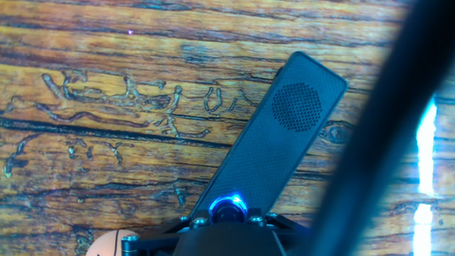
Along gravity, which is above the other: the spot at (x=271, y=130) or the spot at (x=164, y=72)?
the spot at (x=271, y=130)
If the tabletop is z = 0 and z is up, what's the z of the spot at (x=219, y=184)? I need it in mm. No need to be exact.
about 52 mm
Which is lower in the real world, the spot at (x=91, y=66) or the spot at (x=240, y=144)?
the spot at (x=91, y=66)
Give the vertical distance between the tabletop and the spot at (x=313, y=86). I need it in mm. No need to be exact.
about 57 mm
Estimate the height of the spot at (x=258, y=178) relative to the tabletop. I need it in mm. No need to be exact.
about 55 mm
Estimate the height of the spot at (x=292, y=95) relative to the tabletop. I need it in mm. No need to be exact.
about 56 mm
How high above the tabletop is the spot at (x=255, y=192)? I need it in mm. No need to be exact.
about 55 mm
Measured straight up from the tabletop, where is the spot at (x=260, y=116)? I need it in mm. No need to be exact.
about 54 mm
